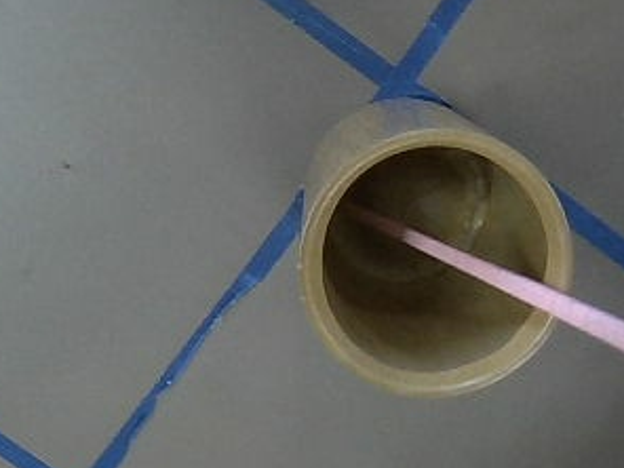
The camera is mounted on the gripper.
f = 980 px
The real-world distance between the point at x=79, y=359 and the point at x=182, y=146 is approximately 0.108 m.
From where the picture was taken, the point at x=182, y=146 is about 0.417 m away.
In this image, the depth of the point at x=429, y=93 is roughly 0.412 m.
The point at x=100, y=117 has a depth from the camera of 0.415 m.
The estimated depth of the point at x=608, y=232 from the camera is 0.423 m.
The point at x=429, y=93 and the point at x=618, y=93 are 0.076 m apart.
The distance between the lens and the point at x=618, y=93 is 0.412 m.
